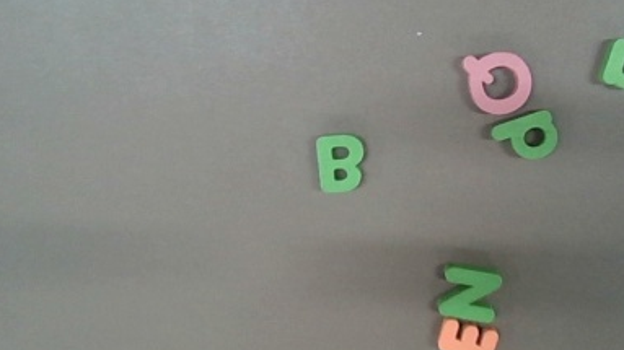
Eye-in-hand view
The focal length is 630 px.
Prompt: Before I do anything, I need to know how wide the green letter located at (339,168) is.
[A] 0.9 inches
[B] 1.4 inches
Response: A

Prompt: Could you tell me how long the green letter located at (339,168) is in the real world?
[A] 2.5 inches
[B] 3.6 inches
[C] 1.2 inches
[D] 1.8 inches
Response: C

